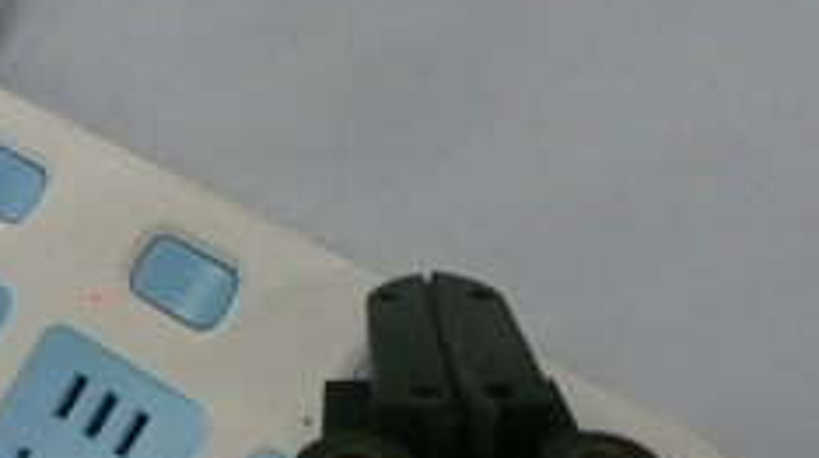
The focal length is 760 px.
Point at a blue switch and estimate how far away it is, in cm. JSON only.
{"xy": [183, 281], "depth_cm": 12.5}
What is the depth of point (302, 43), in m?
0.167
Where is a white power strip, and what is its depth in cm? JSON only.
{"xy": [152, 407], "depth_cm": 12.0}
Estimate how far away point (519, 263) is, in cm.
14.7
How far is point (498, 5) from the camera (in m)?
0.161
